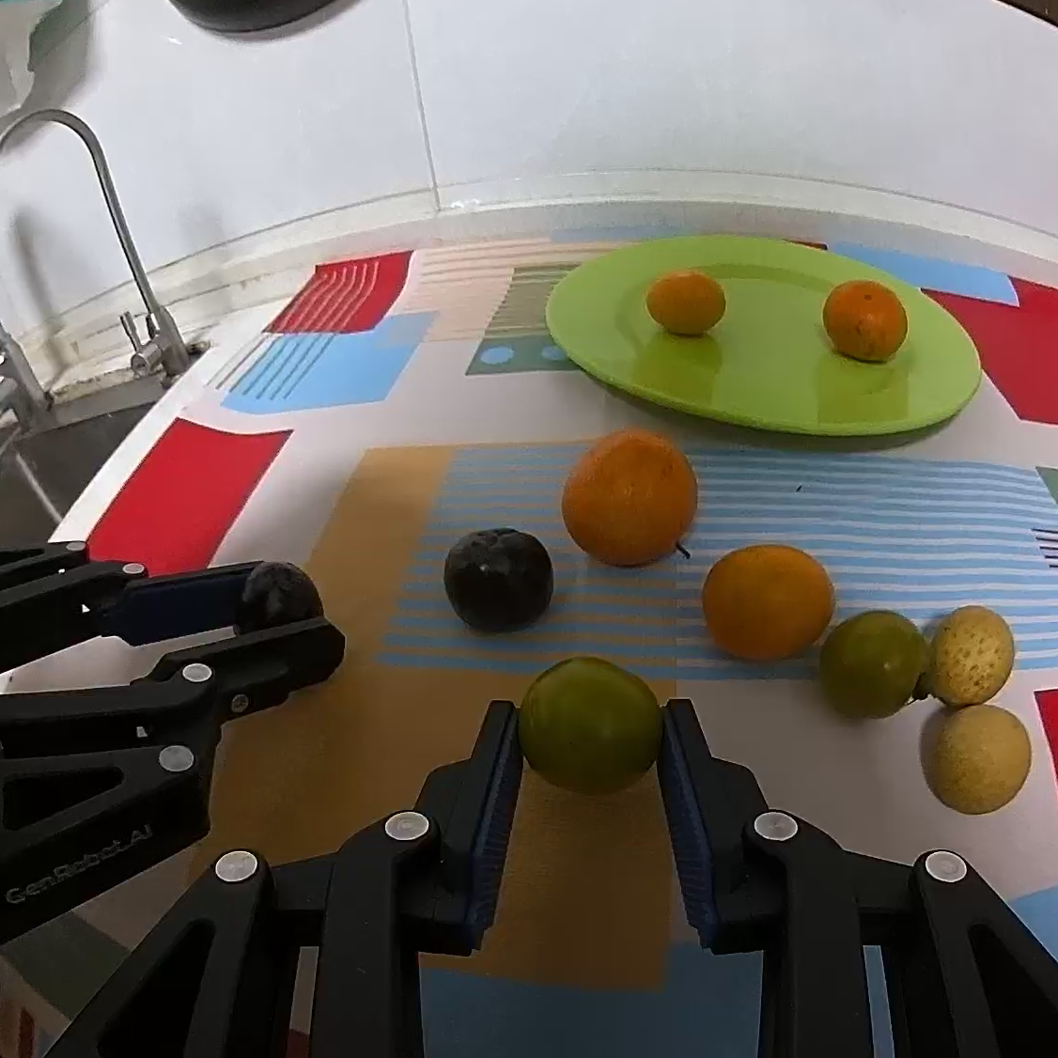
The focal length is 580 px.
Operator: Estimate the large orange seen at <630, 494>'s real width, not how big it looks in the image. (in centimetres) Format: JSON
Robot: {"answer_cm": 3.7}
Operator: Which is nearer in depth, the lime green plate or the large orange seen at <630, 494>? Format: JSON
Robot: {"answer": "large orange"}
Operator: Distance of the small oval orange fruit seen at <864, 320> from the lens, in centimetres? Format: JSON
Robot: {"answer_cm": 22.6}
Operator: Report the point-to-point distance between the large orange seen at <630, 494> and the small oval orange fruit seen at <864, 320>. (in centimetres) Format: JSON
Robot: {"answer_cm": 16.2}
